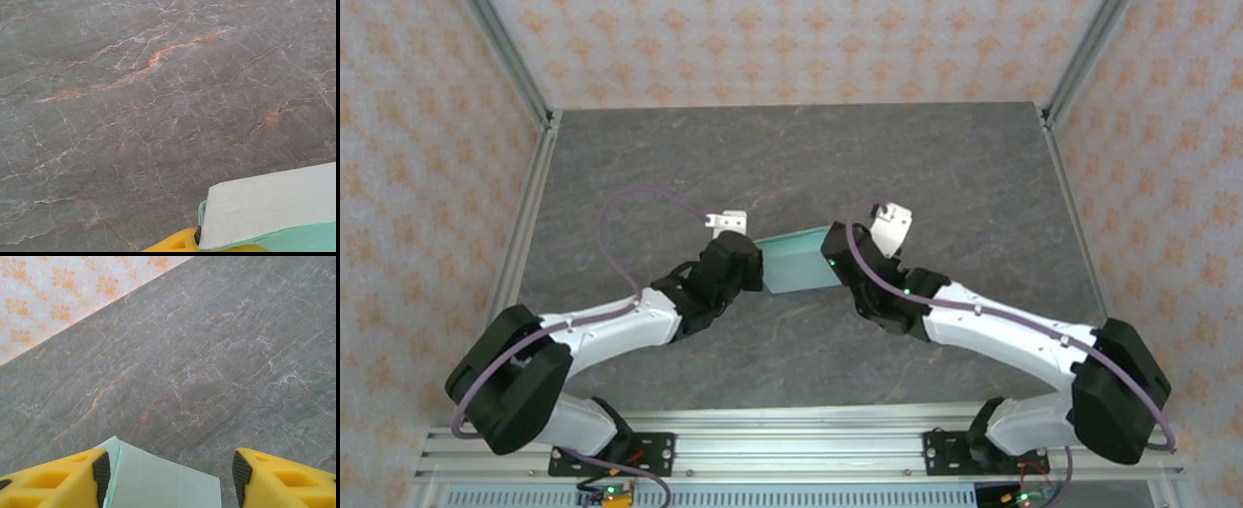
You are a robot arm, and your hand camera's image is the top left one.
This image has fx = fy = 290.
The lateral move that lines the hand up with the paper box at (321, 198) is 0.04 meters right.
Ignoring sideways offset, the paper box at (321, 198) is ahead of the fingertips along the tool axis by 0.01 meters.
